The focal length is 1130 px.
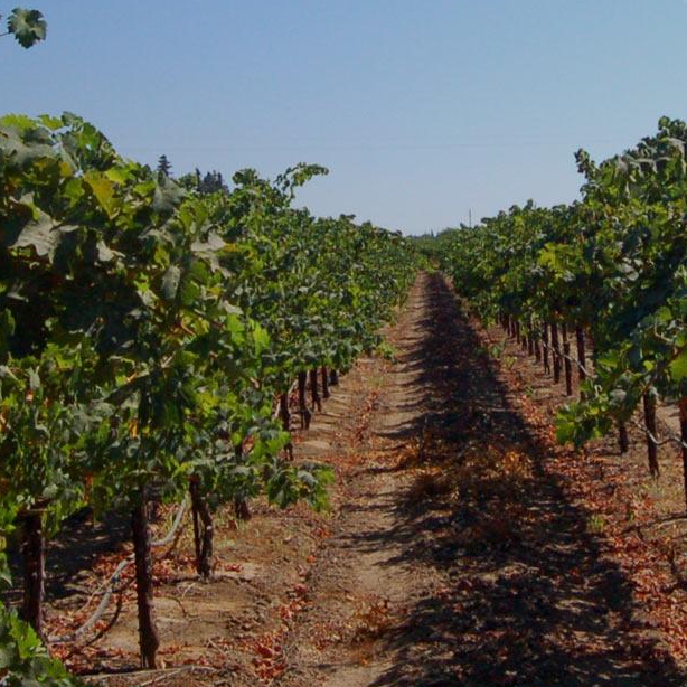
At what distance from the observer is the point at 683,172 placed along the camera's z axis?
7.71 m

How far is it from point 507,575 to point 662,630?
236 cm

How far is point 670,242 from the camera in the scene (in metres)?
9.67

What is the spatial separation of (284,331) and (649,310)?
7.43 m

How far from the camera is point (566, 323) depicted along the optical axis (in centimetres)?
2187

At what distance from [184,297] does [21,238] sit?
504 mm

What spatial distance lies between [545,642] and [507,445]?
994 cm

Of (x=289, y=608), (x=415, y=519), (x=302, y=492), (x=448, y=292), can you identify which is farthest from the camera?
(x=448, y=292)

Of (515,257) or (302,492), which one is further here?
(515,257)

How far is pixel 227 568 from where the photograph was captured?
13179mm

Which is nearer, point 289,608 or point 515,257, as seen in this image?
point 289,608

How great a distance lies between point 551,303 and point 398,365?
16728mm

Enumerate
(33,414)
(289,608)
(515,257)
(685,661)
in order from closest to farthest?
(33,414), (685,661), (289,608), (515,257)

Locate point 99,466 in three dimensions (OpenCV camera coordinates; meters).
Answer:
(-1.64, 0.82, 7.54)

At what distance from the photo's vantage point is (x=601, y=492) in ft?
54.5

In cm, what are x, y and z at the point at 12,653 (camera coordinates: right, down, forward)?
(-124, 116, 424)

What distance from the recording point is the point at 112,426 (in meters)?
7.53

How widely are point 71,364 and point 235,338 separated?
2.83m

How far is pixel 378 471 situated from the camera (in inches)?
770

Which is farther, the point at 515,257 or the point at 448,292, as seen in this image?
the point at 448,292

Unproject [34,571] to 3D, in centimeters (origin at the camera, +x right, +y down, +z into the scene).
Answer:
(-189, 139, 692)

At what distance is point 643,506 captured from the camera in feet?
50.3

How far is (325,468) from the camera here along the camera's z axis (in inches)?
319
